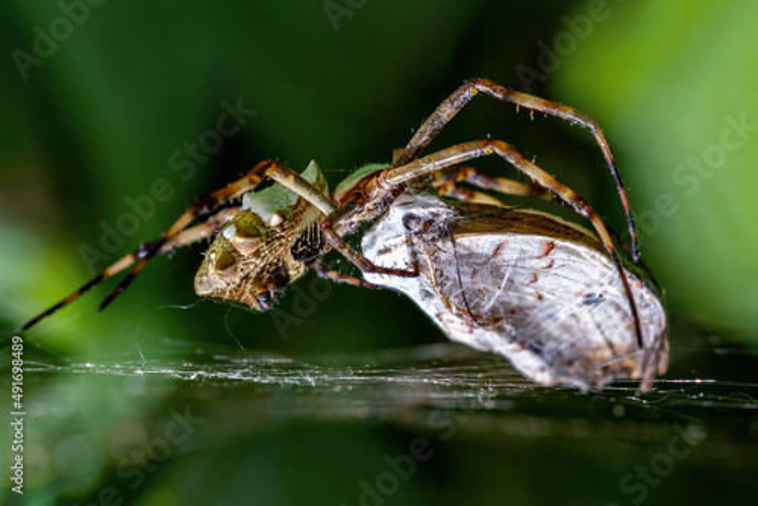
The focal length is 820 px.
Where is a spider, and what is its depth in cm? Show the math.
Position in the image: (335, 215)
Opposite edges: (21, 329), (608, 152)
Span in the image = √((608 - 21)² + (329 - 152)²) = 613 px
True span ≈ 3.7 cm
Depth = focal length × true span / span in the image = 820 × 3.7 / 613 = 4.9 cm
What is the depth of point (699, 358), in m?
0.06
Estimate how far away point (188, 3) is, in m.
0.06
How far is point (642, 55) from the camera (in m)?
0.06
